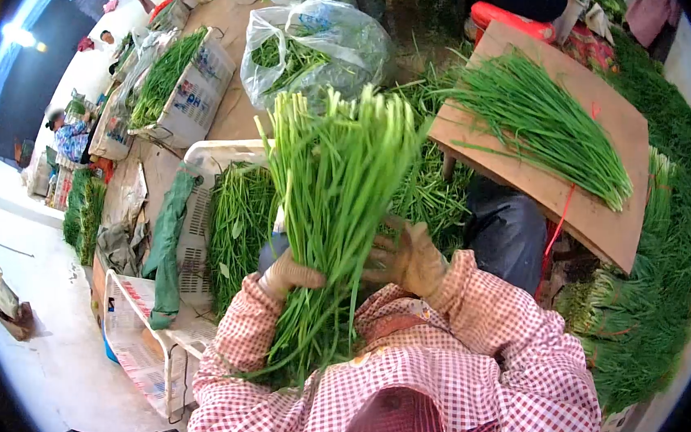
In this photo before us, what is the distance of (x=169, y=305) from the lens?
2.190ft

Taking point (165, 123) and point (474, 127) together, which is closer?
point (474, 127)

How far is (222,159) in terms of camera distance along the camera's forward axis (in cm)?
80.0

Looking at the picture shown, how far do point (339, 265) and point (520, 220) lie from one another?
312mm

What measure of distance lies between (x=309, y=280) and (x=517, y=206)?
36.3 centimetres

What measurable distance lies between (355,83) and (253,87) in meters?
0.33

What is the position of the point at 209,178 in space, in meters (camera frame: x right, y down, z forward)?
(-0.531, -0.140, 0.870)

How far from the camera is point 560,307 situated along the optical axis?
0.56m

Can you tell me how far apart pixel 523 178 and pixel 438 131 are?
19.9cm

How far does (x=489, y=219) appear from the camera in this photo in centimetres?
40.8

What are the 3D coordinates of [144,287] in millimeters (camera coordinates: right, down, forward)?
(-974, 367, 891)

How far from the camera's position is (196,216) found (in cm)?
81.5

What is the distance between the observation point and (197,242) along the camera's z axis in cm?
84.4

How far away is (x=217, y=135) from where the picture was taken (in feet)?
4.05

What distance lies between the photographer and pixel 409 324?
1.178ft

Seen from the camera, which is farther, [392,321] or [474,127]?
[474,127]

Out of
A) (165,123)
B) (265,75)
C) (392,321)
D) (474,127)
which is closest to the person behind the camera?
(392,321)

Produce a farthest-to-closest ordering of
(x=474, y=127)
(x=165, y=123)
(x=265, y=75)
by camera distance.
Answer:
(x=165, y=123)
(x=265, y=75)
(x=474, y=127)

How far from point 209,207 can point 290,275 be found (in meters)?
0.71

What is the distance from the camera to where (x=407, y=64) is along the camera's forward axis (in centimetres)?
97.7

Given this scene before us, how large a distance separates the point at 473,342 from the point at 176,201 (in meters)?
0.88

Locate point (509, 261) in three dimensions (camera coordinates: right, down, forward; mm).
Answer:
(272, 81, 348)
